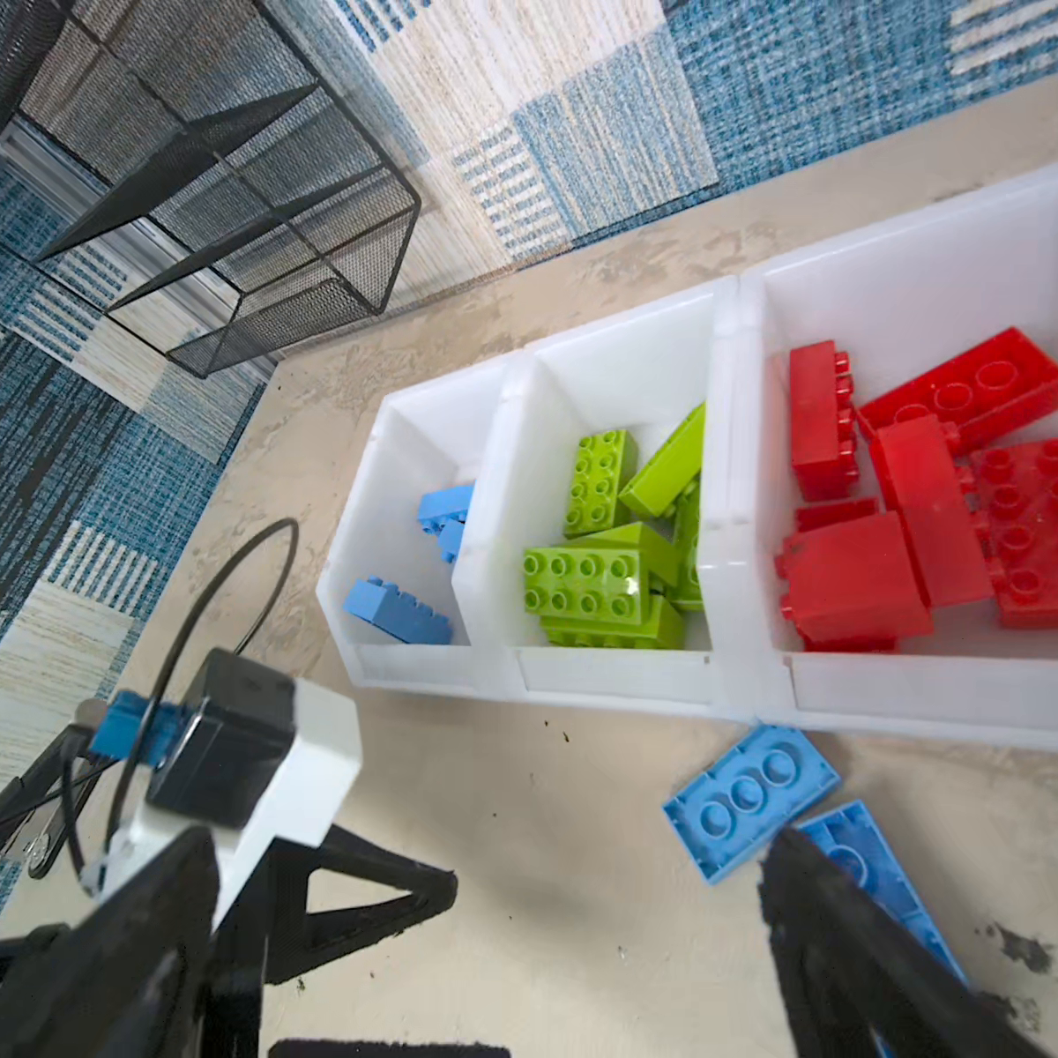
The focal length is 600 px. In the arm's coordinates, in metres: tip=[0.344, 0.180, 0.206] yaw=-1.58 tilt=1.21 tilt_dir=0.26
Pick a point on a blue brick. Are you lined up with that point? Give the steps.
Blue brick: at (845, 831)
Spot straight below the gripper: (788, 946)
Gap right in the picture: about 0.032 m
Gap up in the picture: about 0.029 m
Picture right, in the arm's axes = (cos(yaw), sin(yaw)) = (cos(-1.58), sin(-1.58)) = (-0.009, -1.000)
Picture up, in the arm's axes = (-sin(yaw), cos(yaw)) = (1.000, -0.009)
Move = gap right * picture right + gap up * picture up = 0.032 * (-0.009, -1.000) + 0.029 * (1.000, -0.009) = (0.029, -0.032) m
Goal = tip + move = (0.344, 0.180) + (0.029, -0.032) = (0.373, 0.148) m
Length of the move = sqrt(0.029^2 + (-0.032)^2) = 0.043 m
Lined up (within 0.02 m)? 0.043 >= 0.02, so no
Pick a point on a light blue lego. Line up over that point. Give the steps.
Light blue lego: at (445, 504)
Spot straight below the gripper: (788, 946)
Gap right in the picture: about -0.139 m
Gap up in the picture: about 0.235 m
Picture right, in the arm's axes = (cos(yaw), sin(yaw)) = (cos(-1.58), sin(-1.58)) = (-0.009, -1.000)
Picture up, in the arm's axes = (-sin(yaw), cos(yaw)) = (1.000, -0.009)
Move = gap right * picture right + gap up * picture up = -0.139 * (-0.009, -1.000) + 0.235 * (1.000, -0.009) = (0.236, 0.137) m
Goal = tip + move = (0.344, 0.180) + (0.236, 0.137) = (0.580, 0.317) m
Length of the move = sqrt(0.236^2 + 0.137^2) = 0.273 m
Lined up to begin with (within 0.02 m)? 0.273 >= 0.02, so no
